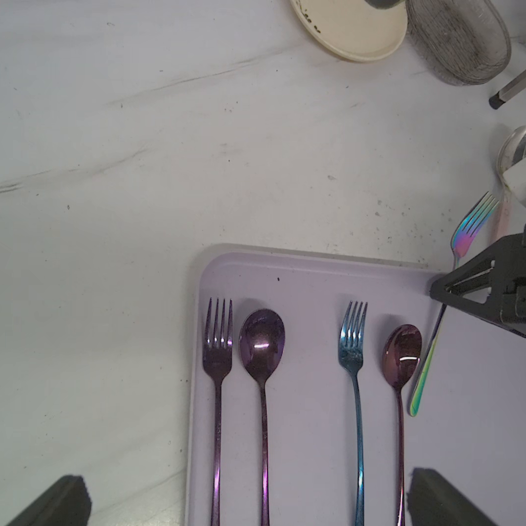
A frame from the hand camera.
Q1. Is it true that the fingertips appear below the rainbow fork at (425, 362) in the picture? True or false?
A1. true

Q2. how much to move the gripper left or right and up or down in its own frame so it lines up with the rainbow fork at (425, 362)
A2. 19.1 centimeters right; 10.9 centimeters down

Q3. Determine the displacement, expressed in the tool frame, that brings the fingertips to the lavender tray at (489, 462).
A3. 25.5 centimeters right; 19.1 centimeters down; 15.4 centimeters forward

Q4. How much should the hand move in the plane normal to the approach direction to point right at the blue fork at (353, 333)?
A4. 11.5 centimeters right; 7.6 centimeters down

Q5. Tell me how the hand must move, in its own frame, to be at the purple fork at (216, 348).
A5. 0.7 centimeters left; 6.5 centimeters down; 15.2 centimeters forward

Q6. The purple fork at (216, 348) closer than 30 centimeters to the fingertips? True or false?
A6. true

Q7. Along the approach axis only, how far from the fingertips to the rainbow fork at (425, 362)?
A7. 19.3 centimeters

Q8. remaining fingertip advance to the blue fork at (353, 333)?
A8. 18.9 centimeters

